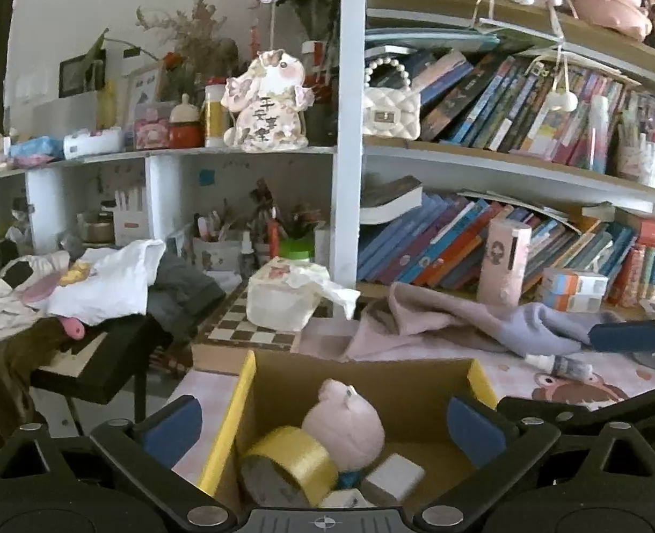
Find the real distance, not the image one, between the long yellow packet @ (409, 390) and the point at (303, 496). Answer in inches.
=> Not in view.
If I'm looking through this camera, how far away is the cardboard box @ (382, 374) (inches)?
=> 15.8in.
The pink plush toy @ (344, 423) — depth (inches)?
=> 13.0in.
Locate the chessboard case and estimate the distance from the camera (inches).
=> (253, 334), 22.6in
